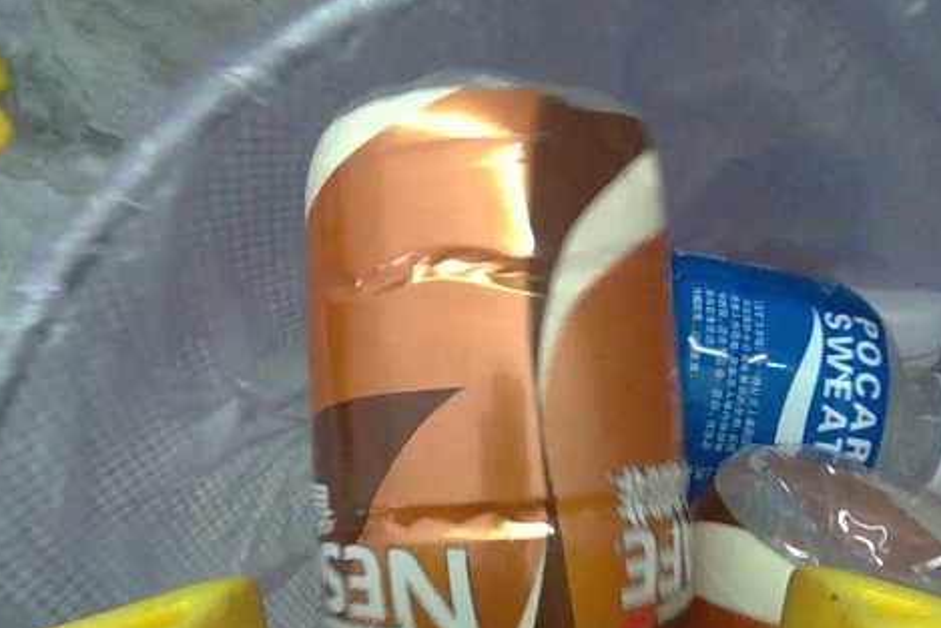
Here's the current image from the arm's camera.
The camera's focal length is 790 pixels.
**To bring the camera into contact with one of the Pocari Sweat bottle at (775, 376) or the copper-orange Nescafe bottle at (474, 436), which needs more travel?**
The Pocari Sweat bottle.

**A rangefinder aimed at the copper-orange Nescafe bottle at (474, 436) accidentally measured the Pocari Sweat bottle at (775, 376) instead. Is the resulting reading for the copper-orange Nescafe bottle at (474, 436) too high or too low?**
Too high.

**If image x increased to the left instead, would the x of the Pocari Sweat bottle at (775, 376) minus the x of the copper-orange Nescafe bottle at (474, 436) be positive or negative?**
Negative.

